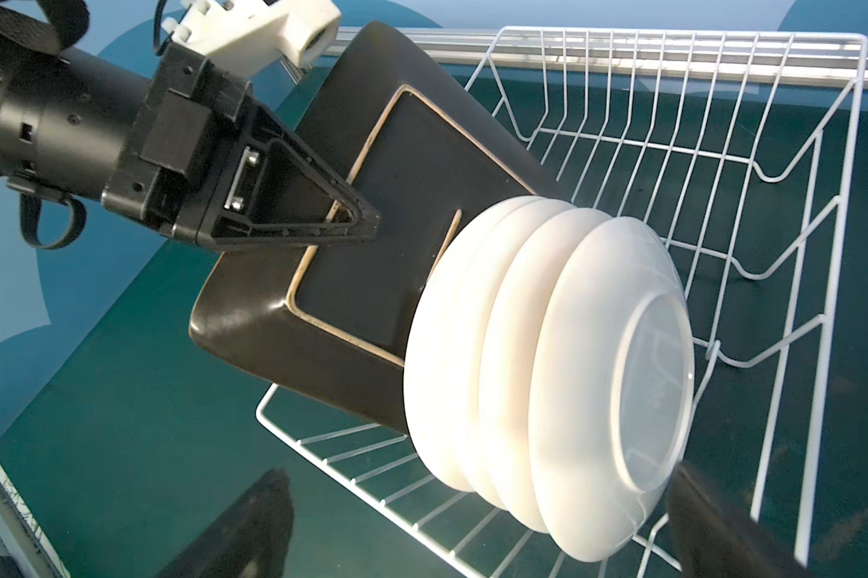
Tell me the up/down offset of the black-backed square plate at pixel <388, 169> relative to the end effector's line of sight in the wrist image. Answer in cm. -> up by 2.0 cm
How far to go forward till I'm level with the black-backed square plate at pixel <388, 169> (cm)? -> 17.1 cm
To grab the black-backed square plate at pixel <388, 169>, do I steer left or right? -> left
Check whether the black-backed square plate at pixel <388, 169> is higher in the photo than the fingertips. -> yes
